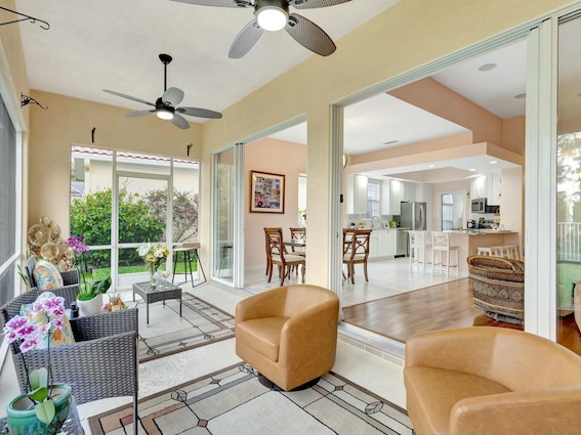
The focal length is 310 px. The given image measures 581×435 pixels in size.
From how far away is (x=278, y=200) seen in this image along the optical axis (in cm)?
713

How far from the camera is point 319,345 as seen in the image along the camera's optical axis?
2219 mm

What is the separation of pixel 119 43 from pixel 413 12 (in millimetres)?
3014

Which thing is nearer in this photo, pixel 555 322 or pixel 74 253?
pixel 555 322

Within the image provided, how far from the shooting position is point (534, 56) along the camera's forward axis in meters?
1.90

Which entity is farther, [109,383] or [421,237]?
[421,237]

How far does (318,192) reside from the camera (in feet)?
11.3

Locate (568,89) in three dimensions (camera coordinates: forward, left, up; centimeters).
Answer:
(184, -172, 79)

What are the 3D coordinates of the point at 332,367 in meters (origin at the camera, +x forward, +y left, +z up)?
(2.43, -0.34, -1.20)

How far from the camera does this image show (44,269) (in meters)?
2.91

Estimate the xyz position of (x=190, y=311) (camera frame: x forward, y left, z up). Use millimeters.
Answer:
(4019, 1300, -1226)

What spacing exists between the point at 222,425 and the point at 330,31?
11.4ft

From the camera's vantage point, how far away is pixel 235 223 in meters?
5.24

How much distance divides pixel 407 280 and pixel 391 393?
12.5ft

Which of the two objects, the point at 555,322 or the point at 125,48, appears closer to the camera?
the point at 555,322

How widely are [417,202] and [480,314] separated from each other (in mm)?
6029

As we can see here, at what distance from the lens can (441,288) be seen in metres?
5.08

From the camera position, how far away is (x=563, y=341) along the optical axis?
184cm

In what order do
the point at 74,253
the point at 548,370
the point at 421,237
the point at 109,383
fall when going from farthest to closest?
the point at 421,237 → the point at 74,253 → the point at 109,383 → the point at 548,370

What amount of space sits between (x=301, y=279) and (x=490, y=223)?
582 cm

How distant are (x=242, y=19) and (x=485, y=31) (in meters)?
2.11

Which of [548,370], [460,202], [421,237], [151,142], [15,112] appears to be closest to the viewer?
[548,370]

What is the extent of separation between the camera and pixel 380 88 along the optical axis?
2878mm
